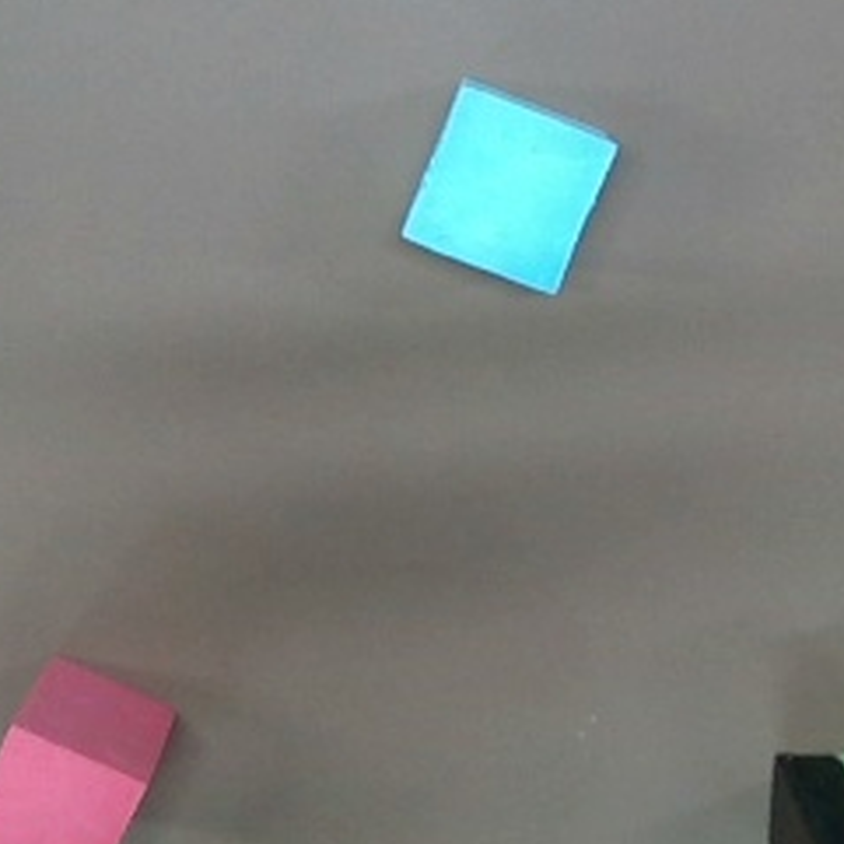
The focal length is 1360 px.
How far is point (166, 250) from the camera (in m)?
0.553
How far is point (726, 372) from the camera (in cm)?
56.7
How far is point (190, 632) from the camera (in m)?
0.586
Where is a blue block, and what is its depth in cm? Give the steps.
Position in the image: (509, 190)
Opposite edges: (477, 272), (543, 109)
Apparent size = sqrt((543 - 477)^2 + (272 - 109)^2) = 176 px
True size: about 6.3 cm
Depth = focal length * true size / apparent size = 1360 * 6.3 / 176 = 48.7 cm
